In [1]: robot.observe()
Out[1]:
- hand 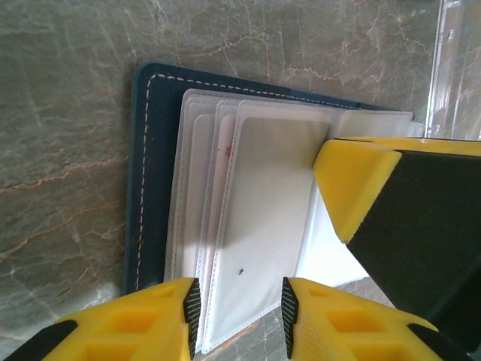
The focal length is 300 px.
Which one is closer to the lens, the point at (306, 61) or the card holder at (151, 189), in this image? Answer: The card holder at (151, 189).
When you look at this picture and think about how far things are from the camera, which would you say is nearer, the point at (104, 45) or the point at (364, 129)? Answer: The point at (104, 45).
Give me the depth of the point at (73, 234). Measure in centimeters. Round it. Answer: 8 cm.
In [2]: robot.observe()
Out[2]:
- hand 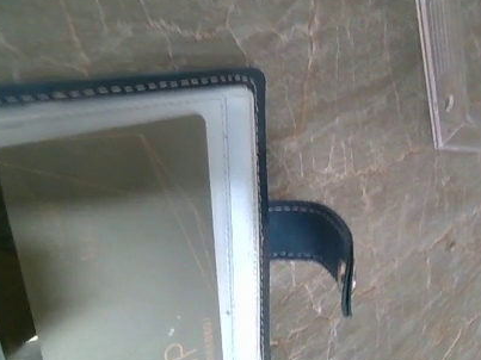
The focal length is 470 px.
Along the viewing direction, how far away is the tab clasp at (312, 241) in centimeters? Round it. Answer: 16 cm.
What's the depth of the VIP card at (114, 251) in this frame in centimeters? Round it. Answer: 11 cm.
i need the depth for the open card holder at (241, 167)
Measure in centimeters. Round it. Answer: 13 cm.
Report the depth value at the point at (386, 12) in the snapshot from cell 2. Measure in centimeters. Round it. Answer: 17 cm.
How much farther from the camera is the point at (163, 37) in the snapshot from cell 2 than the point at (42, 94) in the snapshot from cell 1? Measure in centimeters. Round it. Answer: 5 cm.
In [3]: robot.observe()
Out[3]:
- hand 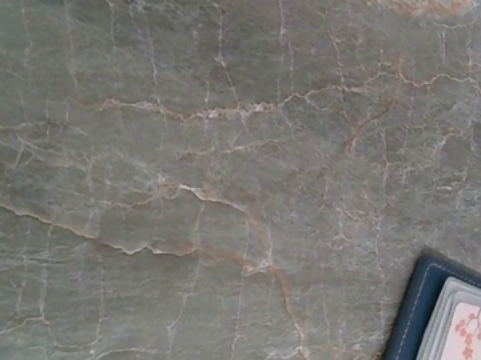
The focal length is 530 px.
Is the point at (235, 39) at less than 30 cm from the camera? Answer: Yep.
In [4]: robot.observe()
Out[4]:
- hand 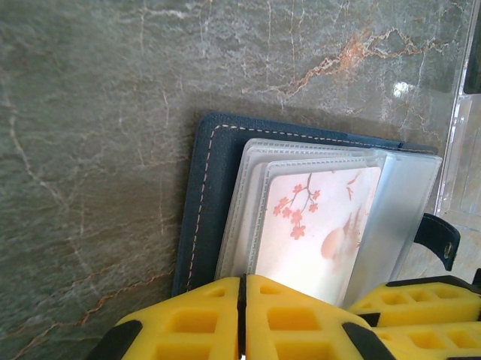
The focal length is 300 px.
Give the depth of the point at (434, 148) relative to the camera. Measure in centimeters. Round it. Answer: 19 cm.
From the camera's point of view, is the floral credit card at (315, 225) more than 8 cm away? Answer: Yep.
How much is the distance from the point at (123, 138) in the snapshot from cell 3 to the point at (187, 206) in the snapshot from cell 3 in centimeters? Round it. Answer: 3 cm.
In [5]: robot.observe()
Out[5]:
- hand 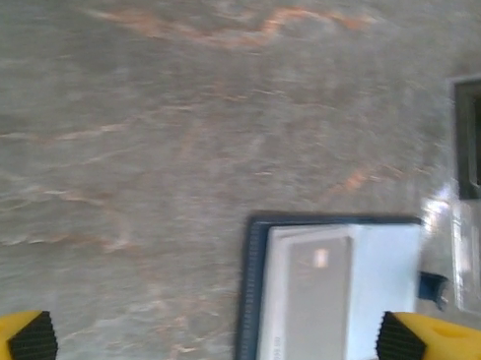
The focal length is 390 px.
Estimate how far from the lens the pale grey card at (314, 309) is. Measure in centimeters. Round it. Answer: 24 cm.
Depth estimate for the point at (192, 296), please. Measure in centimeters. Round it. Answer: 20 cm.
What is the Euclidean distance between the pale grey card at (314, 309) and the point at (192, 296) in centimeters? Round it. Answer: 8 cm.
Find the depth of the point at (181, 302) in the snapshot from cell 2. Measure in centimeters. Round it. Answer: 13 cm.
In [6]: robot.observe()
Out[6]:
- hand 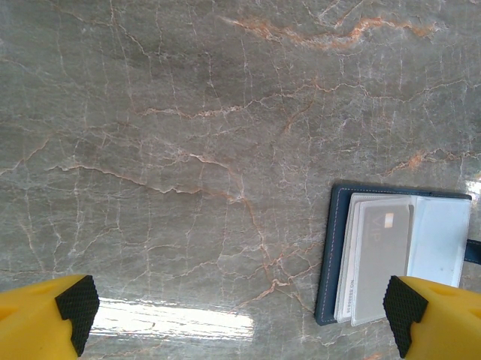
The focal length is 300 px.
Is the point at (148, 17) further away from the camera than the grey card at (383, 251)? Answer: Nope.
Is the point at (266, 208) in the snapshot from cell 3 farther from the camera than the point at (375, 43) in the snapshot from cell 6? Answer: Nope.
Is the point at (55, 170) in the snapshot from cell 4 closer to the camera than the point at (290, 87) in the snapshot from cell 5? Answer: Yep.
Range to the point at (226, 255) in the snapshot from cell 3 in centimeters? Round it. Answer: 18 cm.
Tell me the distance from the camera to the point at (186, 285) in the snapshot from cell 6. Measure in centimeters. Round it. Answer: 18 cm.
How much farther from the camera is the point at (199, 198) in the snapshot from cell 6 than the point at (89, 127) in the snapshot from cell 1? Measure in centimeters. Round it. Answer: 10 cm.
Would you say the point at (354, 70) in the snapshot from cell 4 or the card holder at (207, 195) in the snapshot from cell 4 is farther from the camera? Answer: The point at (354, 70) in the snapshot from cell 4.
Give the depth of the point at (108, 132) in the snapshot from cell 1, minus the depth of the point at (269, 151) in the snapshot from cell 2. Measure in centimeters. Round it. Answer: -7 cm.
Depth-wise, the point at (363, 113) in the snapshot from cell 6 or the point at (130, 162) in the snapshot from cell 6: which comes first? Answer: The point at (130, 162) in the snapshot from cell 6.
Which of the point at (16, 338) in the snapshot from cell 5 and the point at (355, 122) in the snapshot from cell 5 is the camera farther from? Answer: The point at (355, 122) in the snapshot from cell 5.
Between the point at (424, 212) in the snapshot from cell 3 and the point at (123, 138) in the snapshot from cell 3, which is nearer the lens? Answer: The point at (123, 138) in the snapshot from cell 3.
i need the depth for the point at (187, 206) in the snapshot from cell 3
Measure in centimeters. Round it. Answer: 17 cm.
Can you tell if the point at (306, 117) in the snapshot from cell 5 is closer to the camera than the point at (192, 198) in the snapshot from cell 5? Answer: Nope.
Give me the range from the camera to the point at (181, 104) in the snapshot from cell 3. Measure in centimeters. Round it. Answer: 17 cm.
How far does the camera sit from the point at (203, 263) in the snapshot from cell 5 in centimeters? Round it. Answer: 20 cm.
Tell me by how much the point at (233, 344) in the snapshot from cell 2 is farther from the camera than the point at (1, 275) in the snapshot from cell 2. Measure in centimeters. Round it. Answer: 5 cm.
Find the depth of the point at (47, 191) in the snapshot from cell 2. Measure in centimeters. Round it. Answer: 10 cm.
